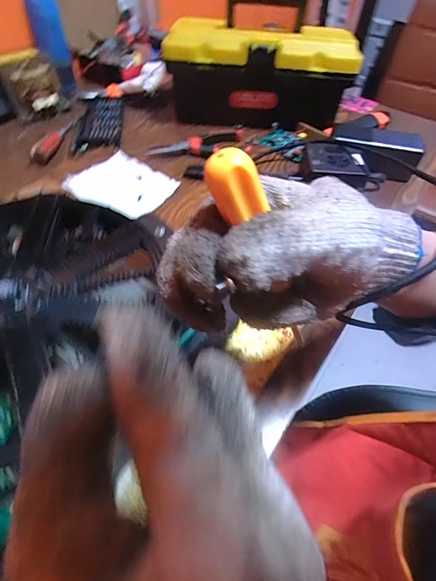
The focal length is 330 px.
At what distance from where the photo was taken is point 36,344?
0.740 ft

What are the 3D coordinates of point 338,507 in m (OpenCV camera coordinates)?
(0.096, 0.173, 0.263)

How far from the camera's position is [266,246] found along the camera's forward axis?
5.30 inches

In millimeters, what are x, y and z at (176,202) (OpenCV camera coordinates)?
(-56, -118, 441)

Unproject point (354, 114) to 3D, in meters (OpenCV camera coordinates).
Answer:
(0.256, -0.332, 0.620)

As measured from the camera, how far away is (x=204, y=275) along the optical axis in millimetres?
131

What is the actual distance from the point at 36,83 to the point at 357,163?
49.4cm

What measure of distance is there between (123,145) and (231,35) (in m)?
0.220

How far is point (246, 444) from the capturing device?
0.384 feet

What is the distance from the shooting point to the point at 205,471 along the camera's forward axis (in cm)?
9.1

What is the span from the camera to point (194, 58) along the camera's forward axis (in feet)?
1.606

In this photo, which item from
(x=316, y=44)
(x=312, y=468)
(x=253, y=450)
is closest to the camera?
(x=253, y=450)

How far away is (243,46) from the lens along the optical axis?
472 mm

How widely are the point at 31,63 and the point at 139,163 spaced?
246 millimetres

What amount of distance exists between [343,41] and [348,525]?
600 millimetres

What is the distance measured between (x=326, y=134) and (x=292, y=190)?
0.458 metres

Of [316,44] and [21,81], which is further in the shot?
[21,81]

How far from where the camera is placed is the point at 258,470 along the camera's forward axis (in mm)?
117

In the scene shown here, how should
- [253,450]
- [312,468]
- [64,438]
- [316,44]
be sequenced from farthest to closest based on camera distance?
[316,44] > [312,468] > [253,450] > [64,438]

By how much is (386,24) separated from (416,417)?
1482 mm

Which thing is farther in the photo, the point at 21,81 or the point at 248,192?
the point at 21,81

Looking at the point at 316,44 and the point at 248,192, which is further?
the point at 316,44

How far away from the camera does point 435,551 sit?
199mm
